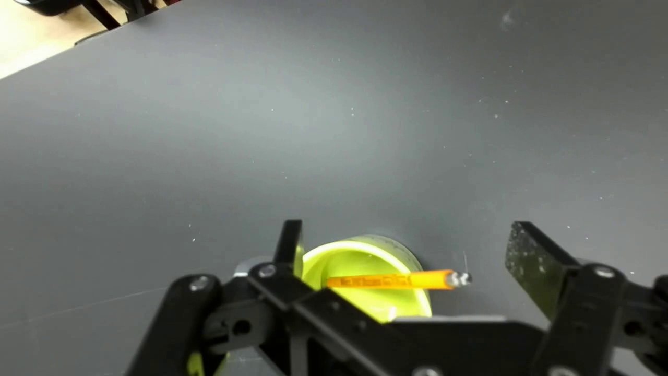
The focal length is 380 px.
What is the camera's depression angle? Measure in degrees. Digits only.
77
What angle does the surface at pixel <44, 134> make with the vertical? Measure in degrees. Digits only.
90
